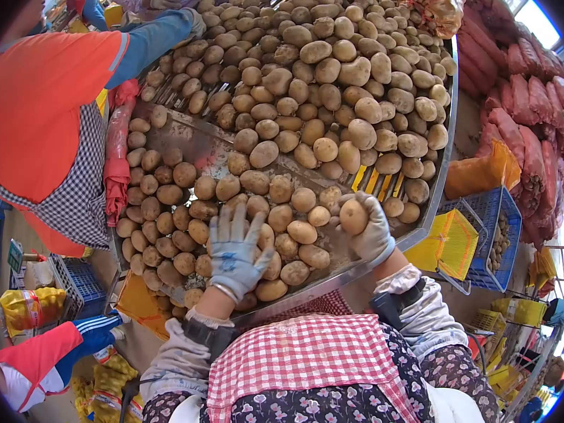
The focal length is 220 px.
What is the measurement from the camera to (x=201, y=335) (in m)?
0.29

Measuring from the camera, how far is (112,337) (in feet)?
3.31

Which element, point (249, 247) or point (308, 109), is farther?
point (308, 109)

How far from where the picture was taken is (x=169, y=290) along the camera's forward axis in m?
0.46

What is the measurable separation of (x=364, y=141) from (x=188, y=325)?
0.46 meters

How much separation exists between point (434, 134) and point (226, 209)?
508mm

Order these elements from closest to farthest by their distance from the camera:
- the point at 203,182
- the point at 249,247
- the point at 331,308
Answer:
the point at 249,247 → the point at 203,182 → the point at 331,308

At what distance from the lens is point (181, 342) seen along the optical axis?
272 mm

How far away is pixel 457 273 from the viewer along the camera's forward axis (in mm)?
523

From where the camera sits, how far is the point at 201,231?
0.43 metres

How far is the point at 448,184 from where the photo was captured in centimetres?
113.7

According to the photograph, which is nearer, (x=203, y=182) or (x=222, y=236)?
(x=222, y=236)

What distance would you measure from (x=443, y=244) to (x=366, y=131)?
45.2 cm

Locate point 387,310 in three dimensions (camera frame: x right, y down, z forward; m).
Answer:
(0.166, 0.154, 0.286)

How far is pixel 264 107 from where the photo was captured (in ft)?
1.42

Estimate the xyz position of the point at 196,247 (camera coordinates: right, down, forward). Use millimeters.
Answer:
(-195, 81, 462)

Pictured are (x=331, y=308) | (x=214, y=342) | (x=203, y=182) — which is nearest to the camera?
(x=214, y=342)

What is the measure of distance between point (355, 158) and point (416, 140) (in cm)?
14.7

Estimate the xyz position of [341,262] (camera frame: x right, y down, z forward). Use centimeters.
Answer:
(13.3, 11.3, 45.9)

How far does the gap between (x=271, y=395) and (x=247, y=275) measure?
22.4 cm

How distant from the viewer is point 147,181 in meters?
0.42

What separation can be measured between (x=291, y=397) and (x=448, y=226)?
0.68 meters
